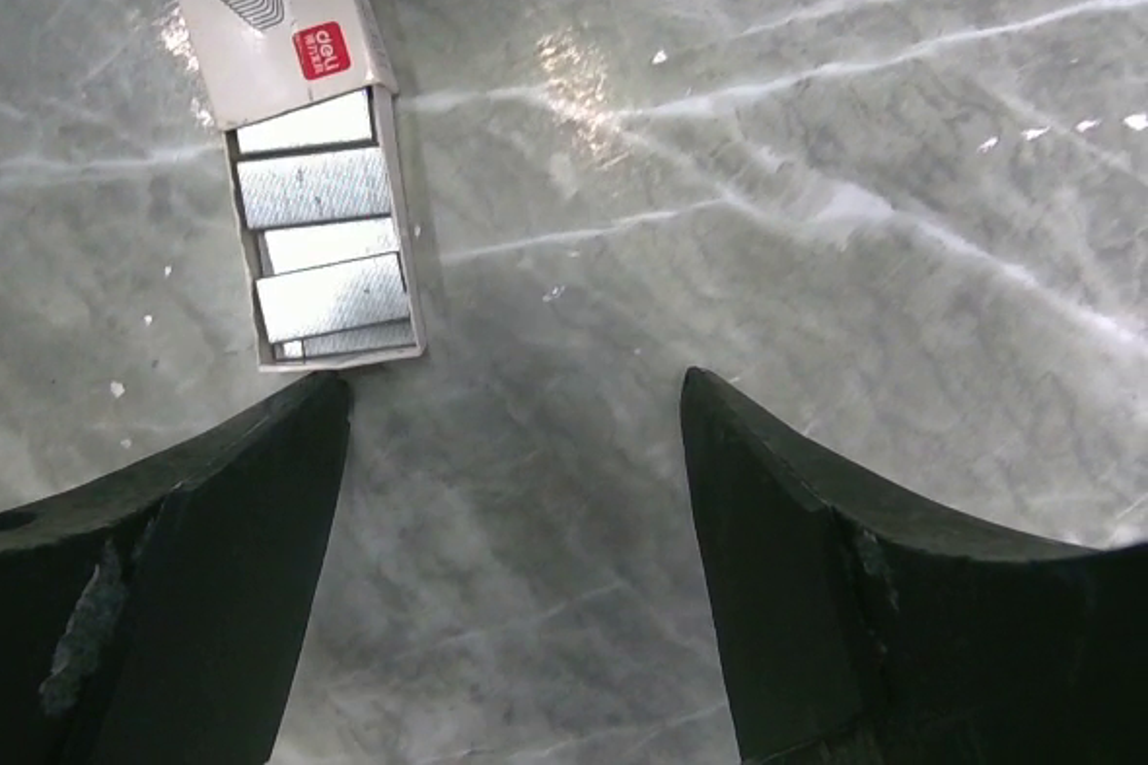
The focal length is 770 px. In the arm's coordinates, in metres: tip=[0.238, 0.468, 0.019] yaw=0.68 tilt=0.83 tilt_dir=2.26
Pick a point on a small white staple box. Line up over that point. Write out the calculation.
Small white staple box: at (288, 53)
Going straight down, the gripper lands at: (513, 385)
Offset right in the image ≈ -0.038 m
Offset up in the image ≈ 0.061 m
Image right, in the arm's axes = (cos(yaw), sin(yaw)) = (cos(0.68), sin(0.68)) = (0.778, 0.629)
Image up, in the arm's axes = (-sin(yaw), cos(yaw)) = (-0.629, 0.778)
Move = offset right × image right + offset up × image up = -0.038 × (0.778, 0.629) + 0.061 × (-0.629, 0.778) = (-0.068, 0.024) m
Target = tip + move = (0.238, 0.468) + (-0.068, 0.024) = (0.170, 0.492) m
Length of the move = √((-0.068)² + 0.024²) = 0.072 m
Lined up before the move (within 0.02 m)? 0.072 ≥ 0.02, so no
